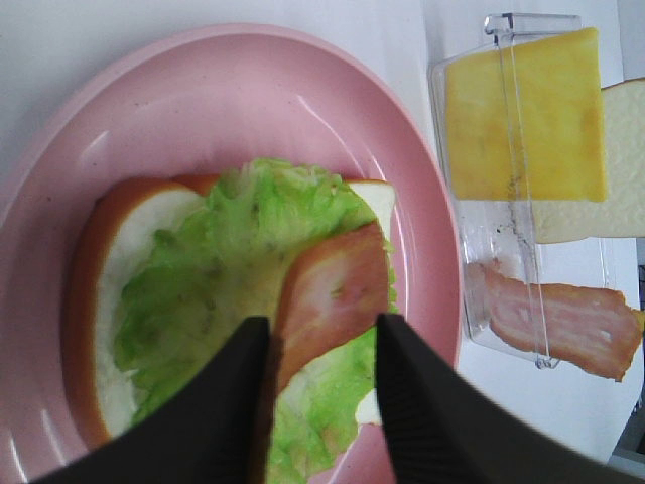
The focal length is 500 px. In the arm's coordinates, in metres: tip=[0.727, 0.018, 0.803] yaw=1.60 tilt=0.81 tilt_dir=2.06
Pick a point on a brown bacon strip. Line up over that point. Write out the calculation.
Brown bacon strip: at (592, 328)
Where the gripper would land: (222, 319)
Offset right in the image ≈ 0.189 m
Offset up in the image ≈ -0.025 m
Image right, in the arm's axes = (cos(yaw), sin(yaw)) = (cos(1.60), sin(1.60)) = (-0.029, 1.000)
Image up, in the arm's axes = (-sin(yaw), cos(yaw)) = (-1.000, -0.029)
Move = offset right × image right + offset up × image up = 0.189 × (-0.029, 1.000) + (-0.025) × (-1.000, -0.029) = (0.020, 0.190) m
New position = tip + move = (0.727, 0.018) + (0.020, 0.190) = (0.747, 0.208) m
Length of the move = √(0.020² + 0.190²) = 0.191 m
Lined up before moving (within 0.02 m)? 0.191 ≥ 0.02, so no
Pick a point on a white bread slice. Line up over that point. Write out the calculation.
White bread slice: at (562, 221)
Where the gripper would land: (222, 319)
Offset right in the image ≈ 0.290 m
Offset up in the image ≈ 0.026 m
Image right, in the arm's axes = (cos(yaw), sin(yaw)) = (cos(1.60), sin(1.60)) = (-0.029, 1.000)
Image up, in the arm's axes = (-sin(yaw), cos(yaw)) = (-1.000, -0.029)
Move = offset right × image right + offset up × image up = 0.290 × (-0.029, 1.000) + 0.026 × (-1.000, -0.029) = (-0.034, 0.289) m
New position = tip + move = (0.727, 0.018) + (-0.034, 0.289) = (0.693, 0.307) m
Length of the move = √((-0.034)² + 0.289²) = 0.291 m
Lined up before moving (within 0.02 m)? 0.291 ≥ 0.02, so no
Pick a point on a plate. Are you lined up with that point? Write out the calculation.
Plate: at (209, 100)
Where the gripper would land: (222, 319)
Offset right in the image ≈ 0.011 m (measured in the arm's xy plane; from this camera angle, the point appears left of the landing spot)
Offset up in the image ≈ 0.072 m
Image right, in the arm's axes = (cos(yaw), sin(yaw)) = (cos(1.60), sin(1.60)) = (-0.029, 1.000)
Image up, in the arm's axes = (-sin(yaw), cos(yaw)) = (-1.000, -0.029)
Move = offset right × image right + offset up × image up = 0.011 × (-0.029, 1.000) + 0.072 × (-1.000, -0.029) = (-0.072, 0.009) m
New position = tip + move = (0.727, 0.018) + (-0.072, 0.009) = (0.655, 0.027) m
Length of the move = √((-0.072)² + 0.009²) = 0.073 m
Lined up (within 0.02 m)? 0.073 ≥ 0.02, so no
